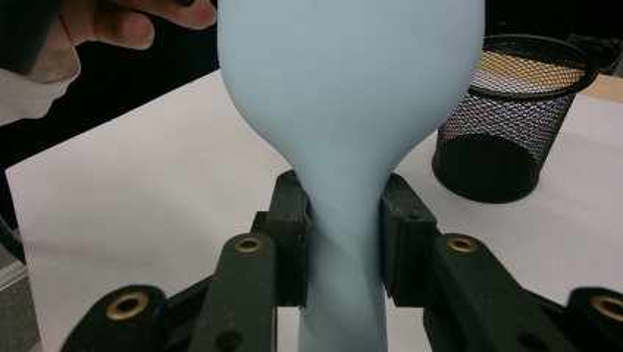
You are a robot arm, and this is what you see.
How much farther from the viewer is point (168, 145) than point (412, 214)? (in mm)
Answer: 296 millimetres.
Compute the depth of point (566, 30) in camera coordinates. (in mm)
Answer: 1257 millimetres.
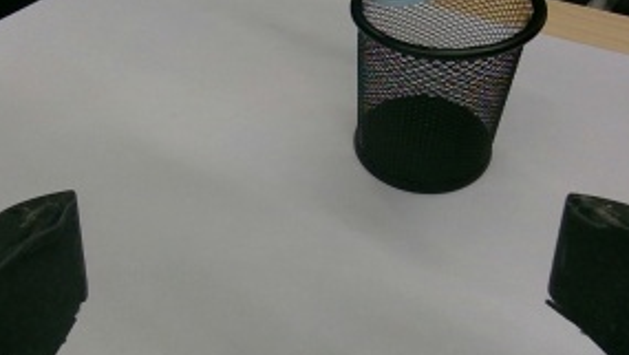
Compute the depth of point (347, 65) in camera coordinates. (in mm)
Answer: 367 millimetres.
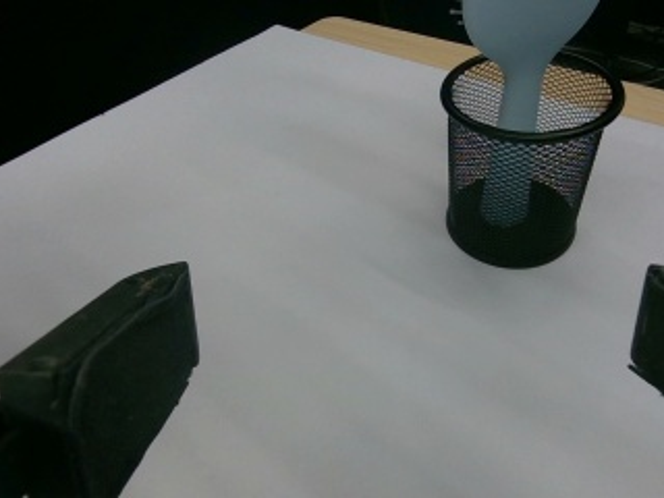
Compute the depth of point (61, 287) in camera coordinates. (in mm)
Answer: 319 millimetres.
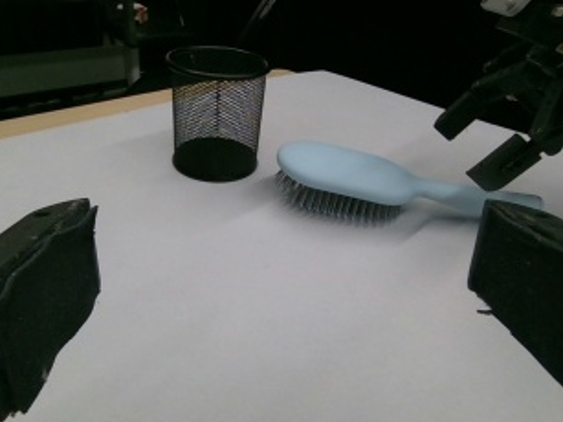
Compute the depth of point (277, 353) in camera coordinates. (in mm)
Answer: 220 millimetres.
